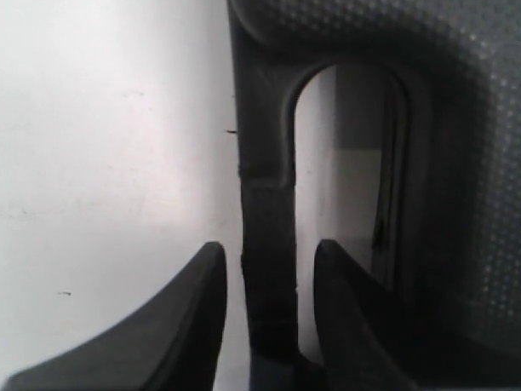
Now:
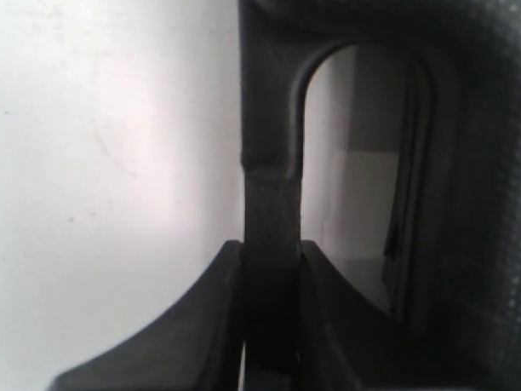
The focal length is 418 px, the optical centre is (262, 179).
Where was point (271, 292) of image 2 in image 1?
moved
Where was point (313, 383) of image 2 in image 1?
on the gripper
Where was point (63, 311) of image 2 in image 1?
out of view
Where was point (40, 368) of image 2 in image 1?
out of view
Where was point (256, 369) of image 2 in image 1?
moved
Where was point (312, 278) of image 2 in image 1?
on the gripper
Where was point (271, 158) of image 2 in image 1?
moved
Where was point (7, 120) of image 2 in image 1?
out of view
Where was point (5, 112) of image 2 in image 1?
out of view
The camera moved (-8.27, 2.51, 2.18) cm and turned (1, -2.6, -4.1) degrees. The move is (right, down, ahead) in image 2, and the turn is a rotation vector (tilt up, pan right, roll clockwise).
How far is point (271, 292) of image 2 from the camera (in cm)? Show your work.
Same point in image 1: it moved, so can't triangulate
Depth ≈ 10.6 cm
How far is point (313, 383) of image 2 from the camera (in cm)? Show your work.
Same point in image 1: it moves with the camera, so can't triangulate
Depth ≈ 9.1 cm
